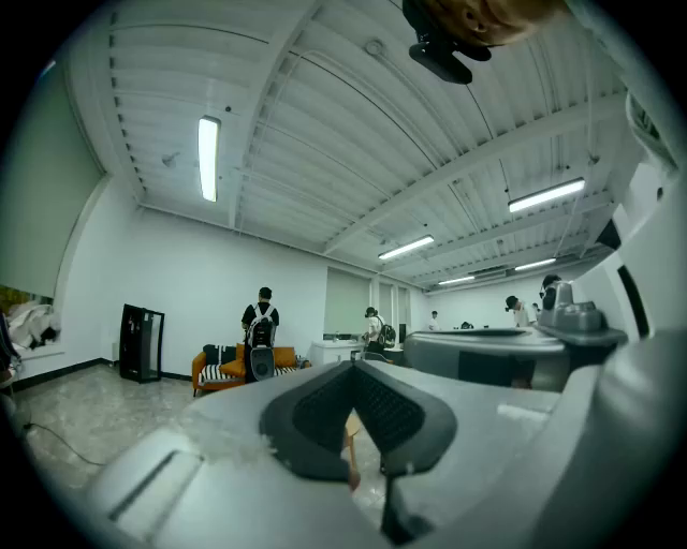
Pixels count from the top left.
Question: For the spot at pixel (435, 233) and the spot at pixel (209, 328), which is farther from the camera?
Answer: spot at pixel (435, 233)

Question: For the orange sofa located at (232, 364) and the spot at pixel (201, 277), which is farther from the camera?
Answer: spot at pixel (201, 277)

Question: For the spot at pixel (376, 358) and the spot at pixel (256, 281), which is farther from the camera?
Answer: spot at pixel (256, 281)

